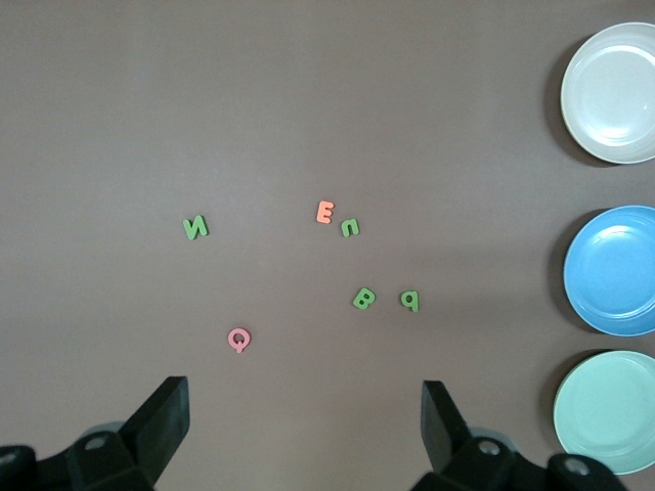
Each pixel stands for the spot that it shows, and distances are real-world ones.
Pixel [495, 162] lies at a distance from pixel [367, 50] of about 10.0 inches.
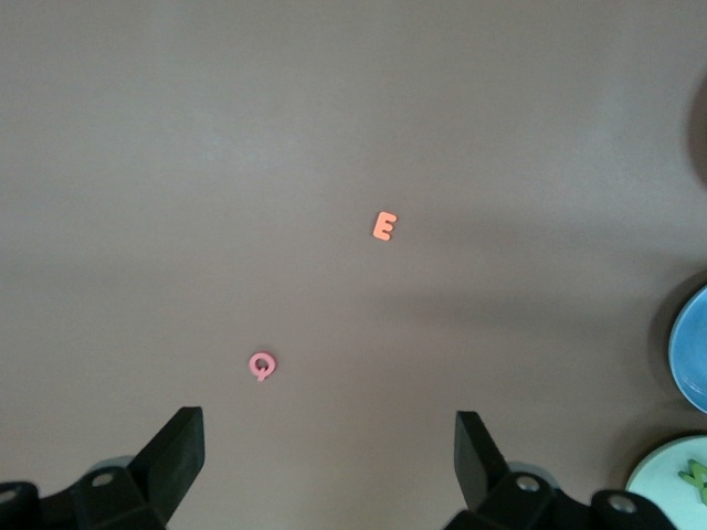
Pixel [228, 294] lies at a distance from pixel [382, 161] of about 9.9 inches.
